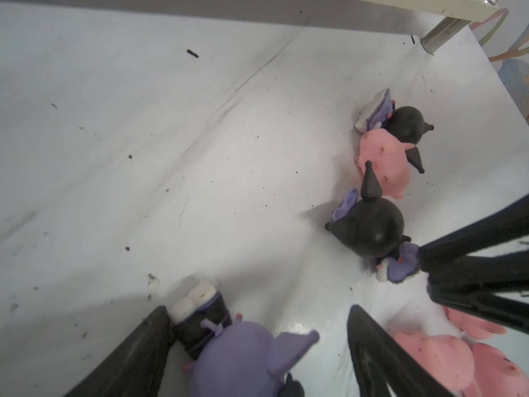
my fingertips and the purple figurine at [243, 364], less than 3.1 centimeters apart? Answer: Yes.
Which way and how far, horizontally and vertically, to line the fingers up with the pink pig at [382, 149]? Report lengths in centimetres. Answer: Just 8.8 centimeters to the right and 4.3 centimeters up.
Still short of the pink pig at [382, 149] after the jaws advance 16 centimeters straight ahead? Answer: No.
